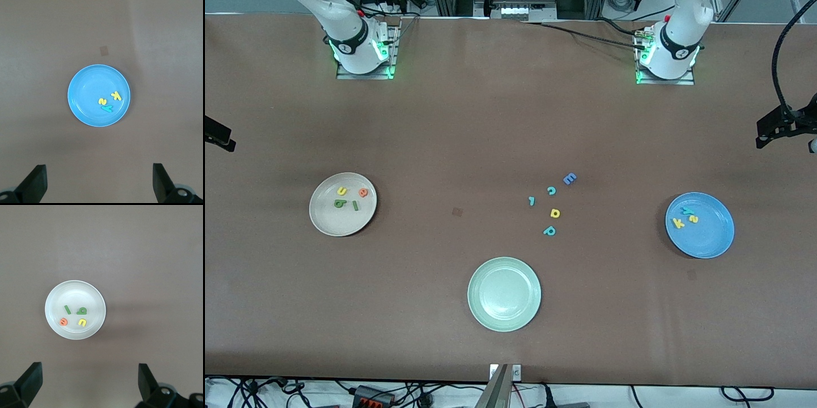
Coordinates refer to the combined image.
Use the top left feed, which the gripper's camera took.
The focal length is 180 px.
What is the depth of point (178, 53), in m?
0.57
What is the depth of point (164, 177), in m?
0.12
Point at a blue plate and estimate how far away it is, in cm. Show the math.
Position in the image: (82, 106)
Edges: (70, 81), (127, 109)
Size in pixels = sqrt((127 - 70)^2 + (109 - 81)^2) = 64 px
Physical size ≈ 19.9 cm
Depth = focal length * physical size / size in pixels = 180 * 19.9 / 64 = 56.0 cm
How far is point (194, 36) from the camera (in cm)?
56.0
